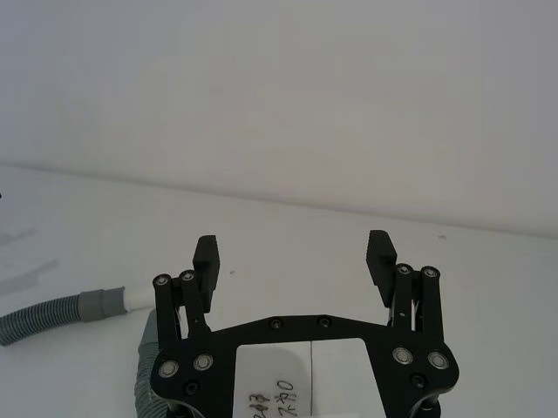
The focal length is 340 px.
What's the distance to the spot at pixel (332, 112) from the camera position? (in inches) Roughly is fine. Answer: About 16 in.
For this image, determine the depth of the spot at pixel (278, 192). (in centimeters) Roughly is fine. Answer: Roughly 48 cm from the viewpoint.
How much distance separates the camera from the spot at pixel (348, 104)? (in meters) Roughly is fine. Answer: The depth is 0.40 m.
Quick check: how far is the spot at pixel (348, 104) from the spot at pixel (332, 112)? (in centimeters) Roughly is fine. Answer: ~2 cm
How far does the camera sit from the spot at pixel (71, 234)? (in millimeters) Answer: Estimated at 395 mm.
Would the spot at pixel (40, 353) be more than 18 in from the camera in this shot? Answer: no
